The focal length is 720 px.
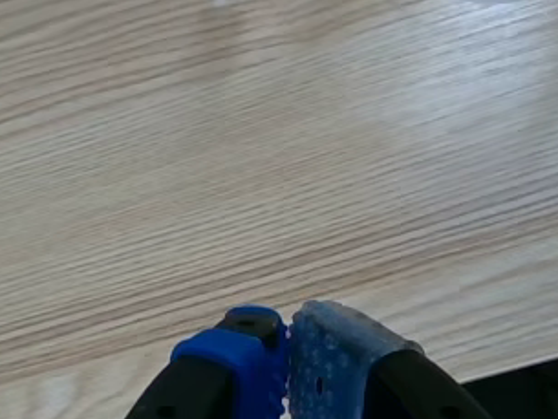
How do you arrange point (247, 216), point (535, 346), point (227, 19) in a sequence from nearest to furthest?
1. point (535, 346)
2. point (247, 216)
3. point (227, 19)

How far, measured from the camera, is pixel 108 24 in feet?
0.869

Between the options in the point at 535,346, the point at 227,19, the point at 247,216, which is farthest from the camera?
the point at 227,19

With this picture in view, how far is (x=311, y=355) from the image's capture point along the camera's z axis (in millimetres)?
108

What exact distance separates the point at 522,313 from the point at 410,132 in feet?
0.221

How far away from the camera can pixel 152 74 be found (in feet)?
0.843

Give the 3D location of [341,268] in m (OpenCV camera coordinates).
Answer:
(0.019, 0.019, 0.230)

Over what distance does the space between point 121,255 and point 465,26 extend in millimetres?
136

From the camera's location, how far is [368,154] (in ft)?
0.788

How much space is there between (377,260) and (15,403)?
127 mm

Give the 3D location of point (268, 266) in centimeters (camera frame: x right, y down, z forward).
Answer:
(-0.4, 1.9, 23.2)

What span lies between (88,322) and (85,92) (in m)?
0.083

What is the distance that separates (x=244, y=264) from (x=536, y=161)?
97mm

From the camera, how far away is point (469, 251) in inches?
8.95

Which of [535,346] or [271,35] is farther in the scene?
[271,35]

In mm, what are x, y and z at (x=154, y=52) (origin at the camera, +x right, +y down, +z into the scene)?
(-44, -55, 260)

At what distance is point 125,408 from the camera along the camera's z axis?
0.731ft

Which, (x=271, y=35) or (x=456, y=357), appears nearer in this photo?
(x=456, y=357)

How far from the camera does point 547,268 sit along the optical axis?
223 millimetres

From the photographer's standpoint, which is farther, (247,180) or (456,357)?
(247,180)

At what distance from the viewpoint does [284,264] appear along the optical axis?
0.761ft

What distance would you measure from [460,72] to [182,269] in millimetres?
111

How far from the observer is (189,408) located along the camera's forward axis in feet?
0.285
